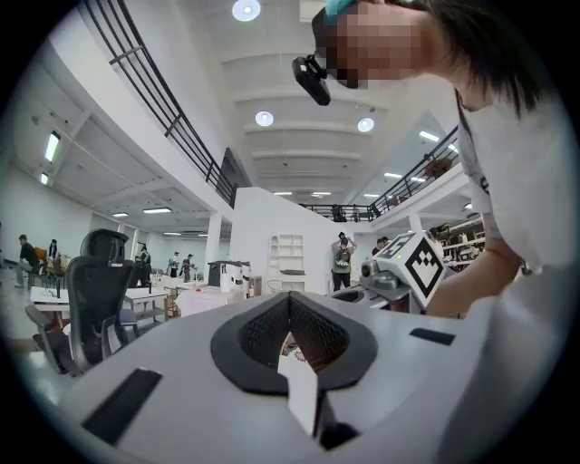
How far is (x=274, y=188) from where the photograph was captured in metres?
7.070

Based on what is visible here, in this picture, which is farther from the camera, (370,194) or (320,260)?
(370,194)

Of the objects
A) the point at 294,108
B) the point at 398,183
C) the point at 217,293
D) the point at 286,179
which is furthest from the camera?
the point at 286,179

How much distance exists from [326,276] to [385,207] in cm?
356.9

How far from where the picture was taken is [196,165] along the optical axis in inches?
95.68

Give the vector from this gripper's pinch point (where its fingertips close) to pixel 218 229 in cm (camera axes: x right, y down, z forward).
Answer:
(-169.4, -7.6, 295.4)

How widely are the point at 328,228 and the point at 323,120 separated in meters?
3.594

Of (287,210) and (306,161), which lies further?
(306,161)

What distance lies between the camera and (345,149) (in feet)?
15.738

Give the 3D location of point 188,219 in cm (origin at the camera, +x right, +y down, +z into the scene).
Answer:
(-329.0, -35.5, 385.1)

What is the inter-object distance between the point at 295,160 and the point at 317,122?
1779 mm

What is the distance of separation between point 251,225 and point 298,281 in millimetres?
2015

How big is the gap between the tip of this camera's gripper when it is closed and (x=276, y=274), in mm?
3564

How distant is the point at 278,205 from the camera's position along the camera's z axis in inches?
159.15

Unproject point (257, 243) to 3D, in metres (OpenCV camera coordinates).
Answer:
(-0.867, 0.350, 3.698)

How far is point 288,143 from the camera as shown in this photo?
4.639 metres

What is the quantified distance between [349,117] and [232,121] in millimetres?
3717

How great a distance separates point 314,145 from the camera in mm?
4708

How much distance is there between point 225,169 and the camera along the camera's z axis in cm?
437.1

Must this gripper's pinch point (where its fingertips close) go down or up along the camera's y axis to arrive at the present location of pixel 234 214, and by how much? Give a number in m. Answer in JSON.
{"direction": "up", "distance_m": 0.544}

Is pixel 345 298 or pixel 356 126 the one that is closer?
pixel 345 298

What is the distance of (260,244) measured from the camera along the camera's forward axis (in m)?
3.697

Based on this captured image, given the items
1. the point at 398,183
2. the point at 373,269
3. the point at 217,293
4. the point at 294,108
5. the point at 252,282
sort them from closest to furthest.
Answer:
the point at 373,269 < the point at 217,293 < the point at 252,282 < the point at 294,108 < the point at 398,183

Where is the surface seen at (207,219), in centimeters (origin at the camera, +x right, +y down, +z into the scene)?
(-255.4, -34.0, 387.3)

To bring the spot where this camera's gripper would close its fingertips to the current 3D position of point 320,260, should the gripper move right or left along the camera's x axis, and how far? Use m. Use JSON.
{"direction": "right", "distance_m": 0.845}

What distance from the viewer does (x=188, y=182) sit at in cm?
207.1

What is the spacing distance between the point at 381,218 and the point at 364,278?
5.448 m
